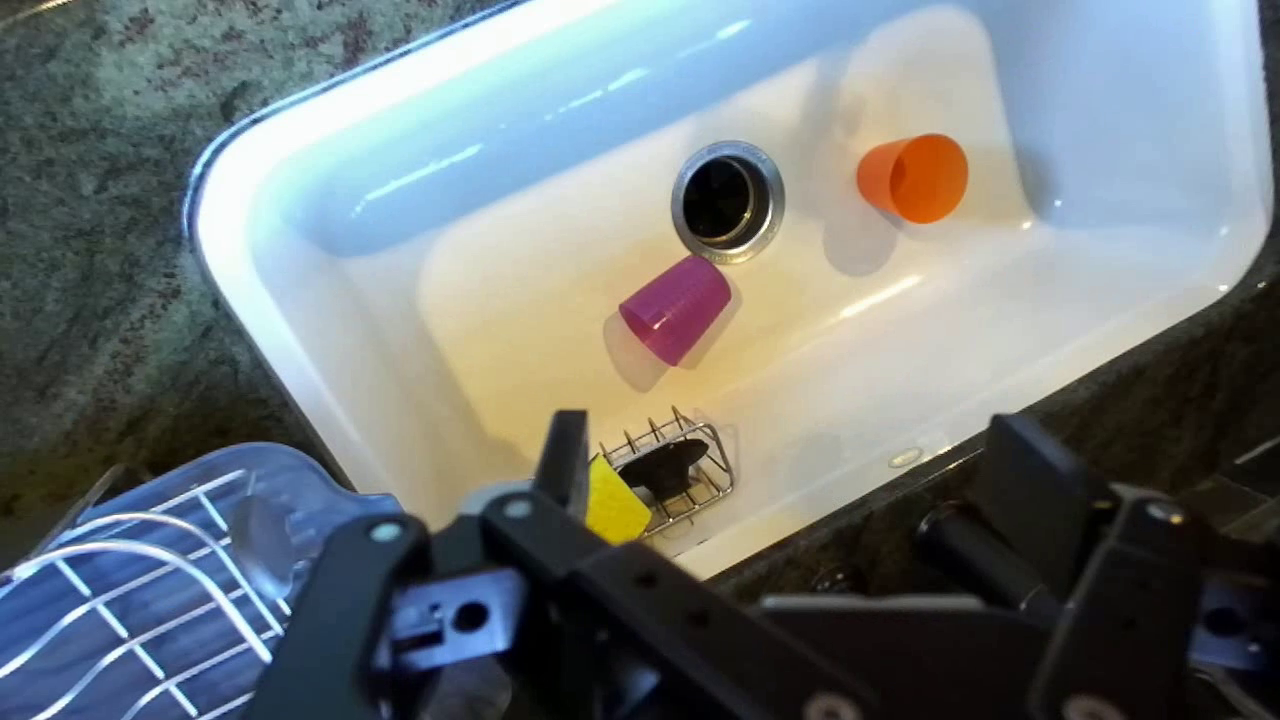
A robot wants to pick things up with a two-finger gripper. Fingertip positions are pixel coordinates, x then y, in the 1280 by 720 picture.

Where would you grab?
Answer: [[654, 268], [697, 350]]

